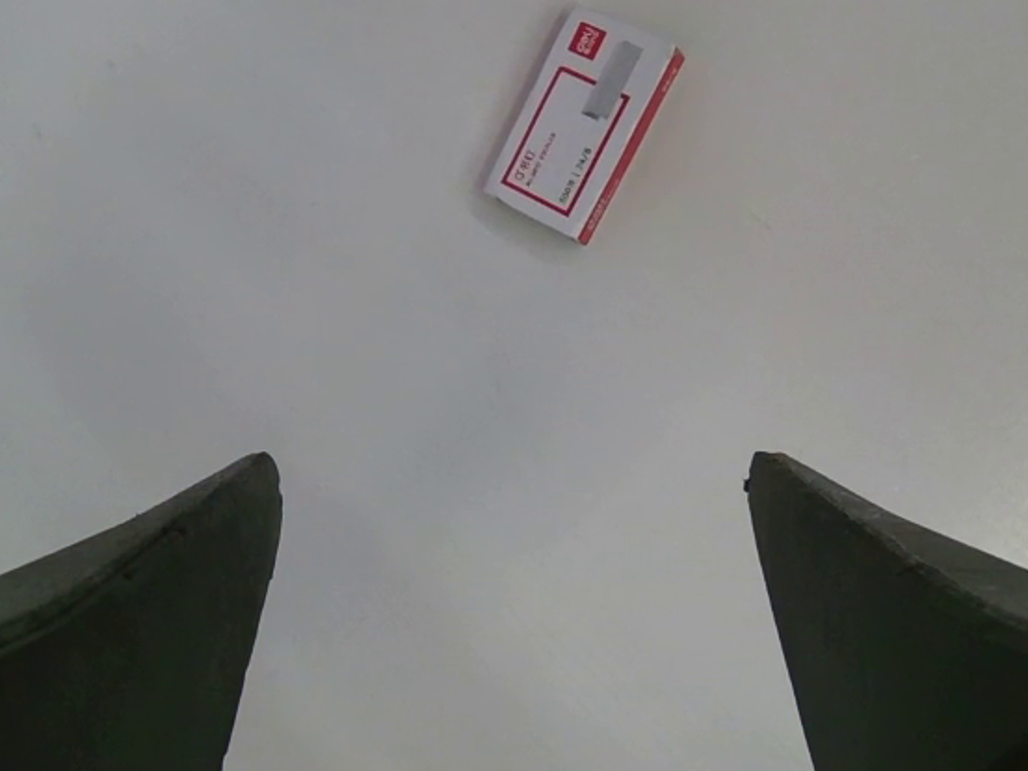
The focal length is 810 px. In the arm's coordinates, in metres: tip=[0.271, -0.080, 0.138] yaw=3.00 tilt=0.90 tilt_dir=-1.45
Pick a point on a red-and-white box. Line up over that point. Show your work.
Red-and-white box: pixel (608, 71)
Spot straight below the gripper: (635, 421)
Gap right in the picture: about -0.006 m
Gap up in the picture: about 0.114 m
Picture right, in the arm's axes = (cos(yaw), sin(yaw)) = (cos(3.00), sin(3.00)) = (-0.990, 0.141)
Picture up, in the arm's axes = (-sin(yaw), cos(yaw)) = (-0.141, -0.990)
Move = gap right * picture right + gap up * picture up = -0.006 * (-0.990, 0.141) + 0.114 * (-0.141, -0.990) = (-0.010, -0.114) m
Goal = tip + move = (0.271, -0.080) + (-0.010, -0.114) = (0.261, -0.194) m
Length of the move = sqrt((-0.010)^2 + (-0.114)^2) = 0.114 m
Lined up to begin with (within 0.02 m)? 0.114 >= 0.02, so no
